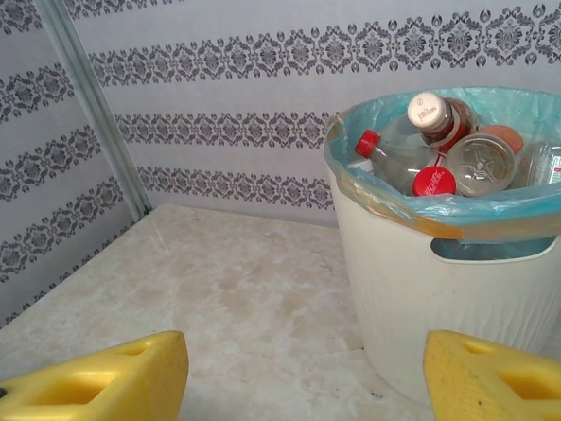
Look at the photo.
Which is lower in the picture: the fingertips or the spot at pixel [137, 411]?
The spot at pixel [137, 411]
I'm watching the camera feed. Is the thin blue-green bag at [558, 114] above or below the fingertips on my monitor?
Above
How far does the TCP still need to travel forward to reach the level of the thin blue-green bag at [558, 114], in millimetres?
315 mm
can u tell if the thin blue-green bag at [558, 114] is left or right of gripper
Right
